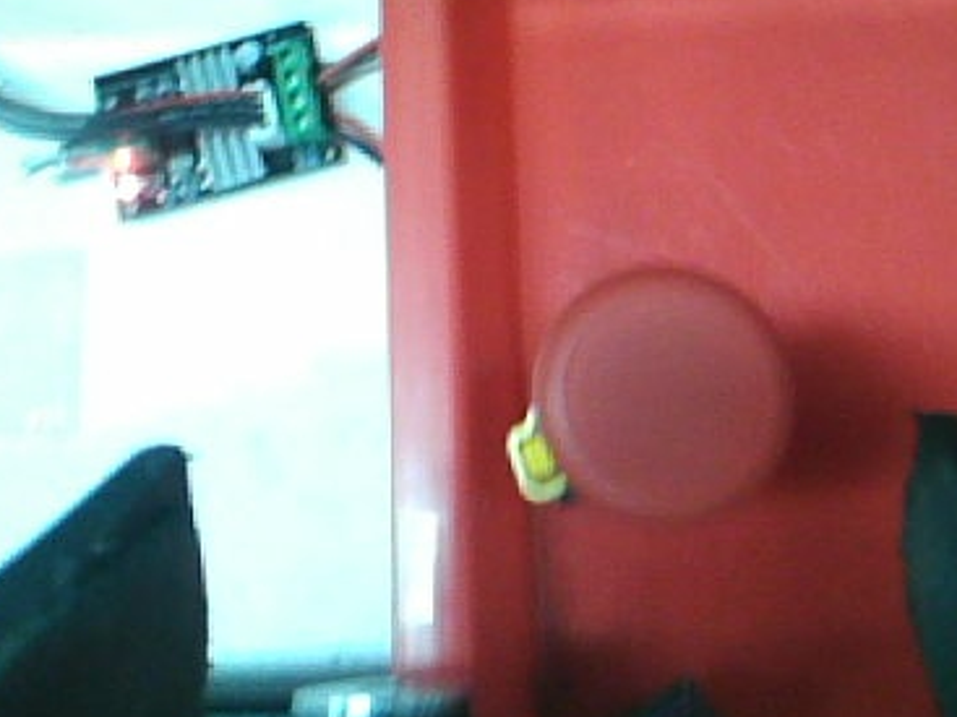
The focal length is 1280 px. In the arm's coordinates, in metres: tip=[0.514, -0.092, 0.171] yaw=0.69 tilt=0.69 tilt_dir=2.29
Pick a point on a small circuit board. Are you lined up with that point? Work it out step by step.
Small circuit board: pixel (162, 170)
Going straight down, the gripper lands at: (591, 579)
Error right in the picture: about -0.088 m
Error up in the picture: about 0.086 m
Picture right, in the arm's axes = (cos(yaw), sin(yaw)) = (cos(0.69), sin(0.69)) = (0.771, 0.637)
Picture up, in the arm's axes = (-sin(yaw), cos(yaw)) = (-0.637, 0.771)
Move = error right * picture right + error up * picture up = -0.088 * (0.771, 0.637) + 0.086 * (-0.637, 0.771) = (-0.123, 0.010) m
New position = tip + move = (0.514, -0.092) + (-0.123, 0.010) = (0.391, -0.082) m
Length of the move = sqrt((-0.123)^2 + 0.010^2) = 0.123 m
Lined up (within 0.02 m)? 0.123 >= 0.02, so no
